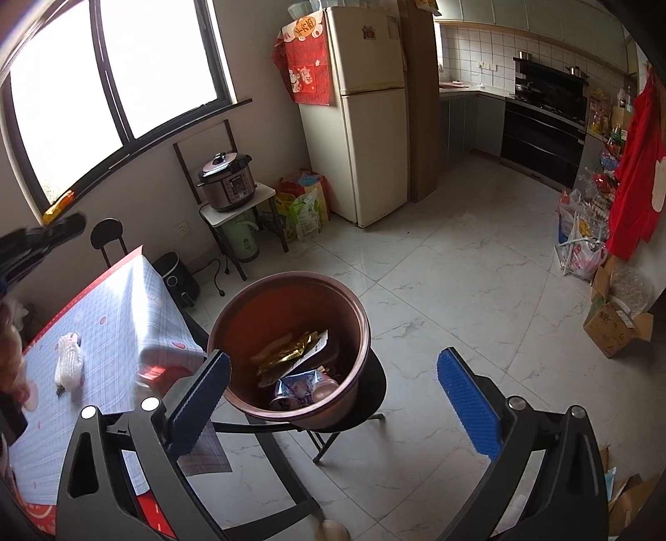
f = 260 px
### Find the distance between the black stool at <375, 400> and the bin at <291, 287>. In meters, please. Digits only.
0.312

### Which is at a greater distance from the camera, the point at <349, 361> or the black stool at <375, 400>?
black stool at <375, 400>

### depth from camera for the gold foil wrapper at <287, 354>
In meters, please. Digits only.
0.478

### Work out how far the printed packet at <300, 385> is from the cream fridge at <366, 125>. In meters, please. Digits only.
1.290

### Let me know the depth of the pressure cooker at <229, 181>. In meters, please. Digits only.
1.113

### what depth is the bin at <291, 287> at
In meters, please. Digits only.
0.468

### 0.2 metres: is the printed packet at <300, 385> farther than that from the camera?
yes

